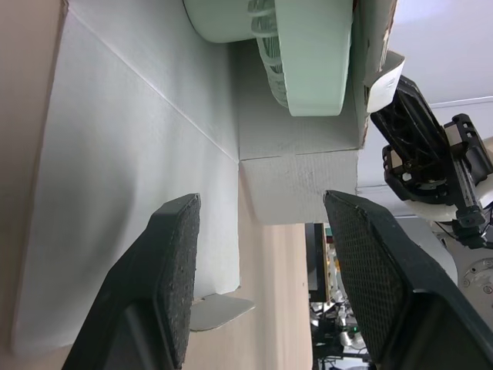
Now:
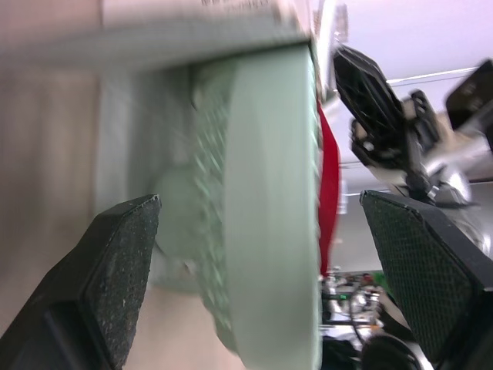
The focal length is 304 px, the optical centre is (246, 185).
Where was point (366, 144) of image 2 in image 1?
[403, 174]
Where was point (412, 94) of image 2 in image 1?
[454, 118]
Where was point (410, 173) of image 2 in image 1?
[460, 208]
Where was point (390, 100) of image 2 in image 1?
[432, 124]
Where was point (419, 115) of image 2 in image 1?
[467, 141]
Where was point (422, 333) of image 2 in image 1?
on the gripper
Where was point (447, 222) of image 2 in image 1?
on the gripper
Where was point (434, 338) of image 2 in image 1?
on the gripper
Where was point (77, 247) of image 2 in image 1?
on the gripper
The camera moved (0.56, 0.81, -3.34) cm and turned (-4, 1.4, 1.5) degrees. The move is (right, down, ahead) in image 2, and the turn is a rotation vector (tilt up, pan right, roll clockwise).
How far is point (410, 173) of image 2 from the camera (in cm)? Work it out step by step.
Match in image 1: (460, 208)
Lens distortion: small
Corrected for the turn = (460, 208) rotated by (4, -1.4, -1.5) degrees = (449, 181)
Parallax in x = 449 - 410 = 39 px
Pixels from centre = 449 - 246 = 203 px
Depth = (focal length * move right - pixels from centre * move ahead) / parallax = (304 * 0.56 - 203 * (-3.34)) / 39 = (170.24 - (-678.02)) / 39 = 848.26 / 39 = 21.8 cm
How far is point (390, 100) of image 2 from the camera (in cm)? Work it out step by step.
Match in image 1: (432, 124)
Lens distortion: small
Corrected for the turn = (432, 124) rotated by (4, -1.4, -1.5) degrees = (423, 98)
Parallax in x = 423 - 390 = 33 px
Pixels from centre = 423 - 246 = 177 px
Depth = (focal length * move right - pixels from centre * move ahead) / parallax = (304 * 0.56 - 177 * (-3.34)) / 33 = (170.24 - (-591.18)) / 33 = 761.42 / 33 = 23.1 cm
